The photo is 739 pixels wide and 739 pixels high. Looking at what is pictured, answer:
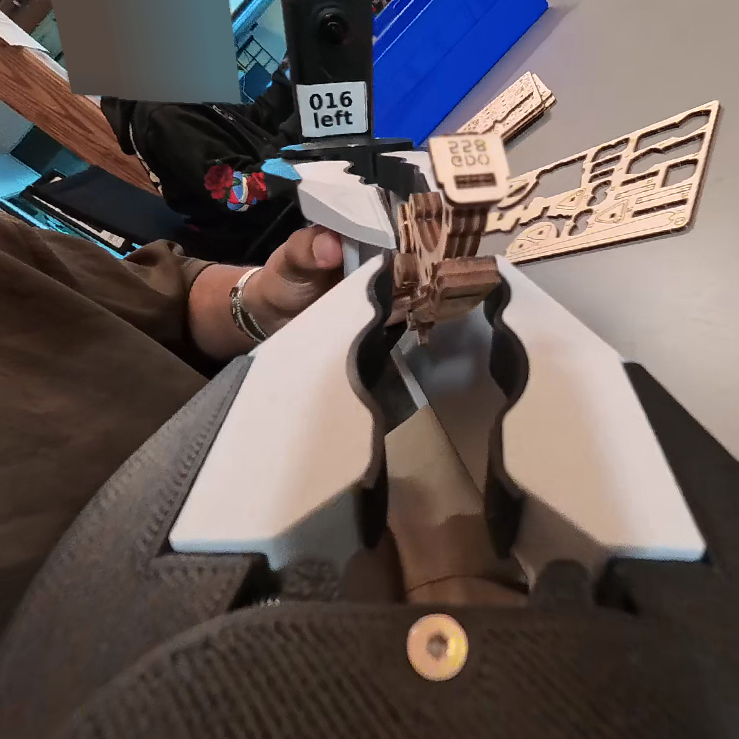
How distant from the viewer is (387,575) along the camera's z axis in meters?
0.301

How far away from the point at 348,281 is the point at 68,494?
23.5cm

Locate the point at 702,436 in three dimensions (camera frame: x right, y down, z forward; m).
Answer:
(0.052, 0.010, 0.073)

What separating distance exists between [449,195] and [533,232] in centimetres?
21.3

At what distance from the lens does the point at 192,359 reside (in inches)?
17.73

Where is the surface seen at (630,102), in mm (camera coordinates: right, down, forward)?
(172, -177, 285)

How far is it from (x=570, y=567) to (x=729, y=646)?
17 millimetres

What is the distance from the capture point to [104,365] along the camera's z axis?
1.156 ft

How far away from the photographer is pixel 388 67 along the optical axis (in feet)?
1.707

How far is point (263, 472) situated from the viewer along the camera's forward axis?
7.8 cm

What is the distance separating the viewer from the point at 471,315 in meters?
0.297

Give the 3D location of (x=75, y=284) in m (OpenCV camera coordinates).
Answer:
(-0.212, -0.069, 0.400)

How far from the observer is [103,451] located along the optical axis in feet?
1.036

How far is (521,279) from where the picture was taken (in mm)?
113

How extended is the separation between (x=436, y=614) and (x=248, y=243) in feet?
3.835

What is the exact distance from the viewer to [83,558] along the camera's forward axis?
7.1cm
